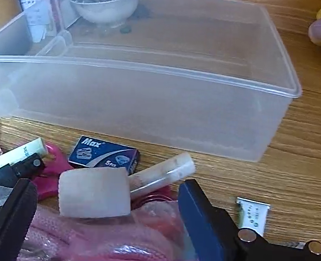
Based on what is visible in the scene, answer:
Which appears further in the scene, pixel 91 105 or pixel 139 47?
pixel 139 47

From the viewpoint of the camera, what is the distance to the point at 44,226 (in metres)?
0.12

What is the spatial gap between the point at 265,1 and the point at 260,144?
279mm

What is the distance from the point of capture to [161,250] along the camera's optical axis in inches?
4.69

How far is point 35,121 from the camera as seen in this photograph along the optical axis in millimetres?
223

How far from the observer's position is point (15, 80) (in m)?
0.18

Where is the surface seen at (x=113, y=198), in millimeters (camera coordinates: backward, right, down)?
(-122, -22, 34)

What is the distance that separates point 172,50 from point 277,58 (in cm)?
15.3

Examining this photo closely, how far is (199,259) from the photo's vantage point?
86mm

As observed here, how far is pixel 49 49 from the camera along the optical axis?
289mm

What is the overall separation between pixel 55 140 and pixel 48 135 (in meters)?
0.01

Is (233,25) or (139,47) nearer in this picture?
(233,25)

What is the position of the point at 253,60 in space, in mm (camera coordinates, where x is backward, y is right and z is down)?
(-281, 112, -79)

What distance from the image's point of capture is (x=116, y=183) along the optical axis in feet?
0.41

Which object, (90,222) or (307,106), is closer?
(90,222)

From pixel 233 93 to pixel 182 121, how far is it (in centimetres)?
4.5

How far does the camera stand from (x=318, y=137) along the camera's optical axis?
21.0cm

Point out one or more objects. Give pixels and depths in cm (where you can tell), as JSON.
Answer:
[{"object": "clear plastic box", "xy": [132, 106]}, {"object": "white roll", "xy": [94, 191], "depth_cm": 11.9}]
